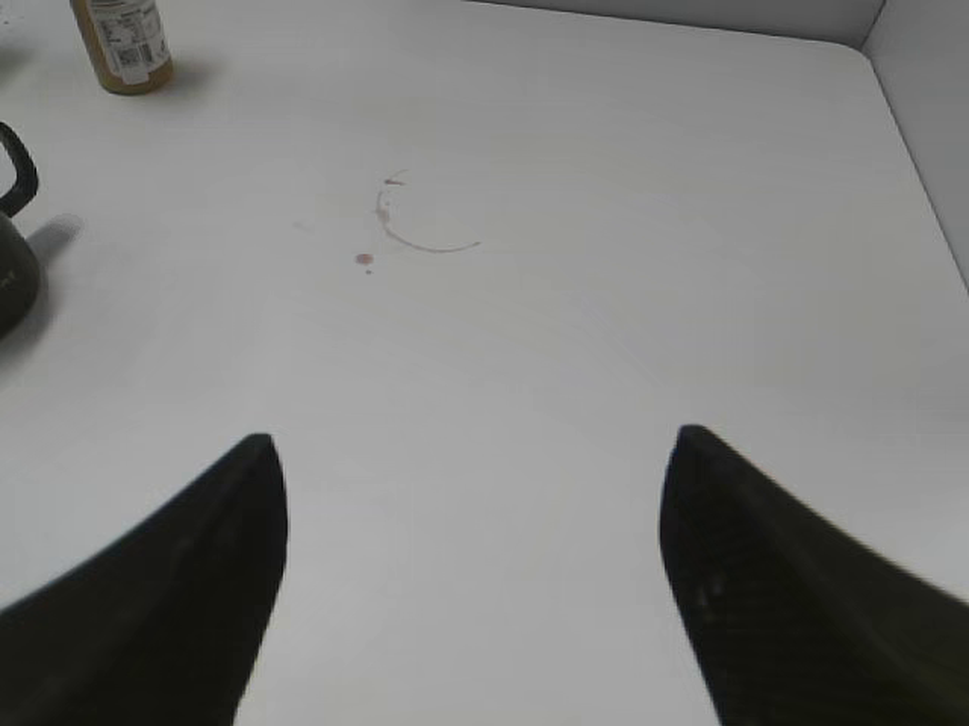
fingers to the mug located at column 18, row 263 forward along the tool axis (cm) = 26.6
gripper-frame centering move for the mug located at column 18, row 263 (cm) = 22.8 to the left; 5.0 down
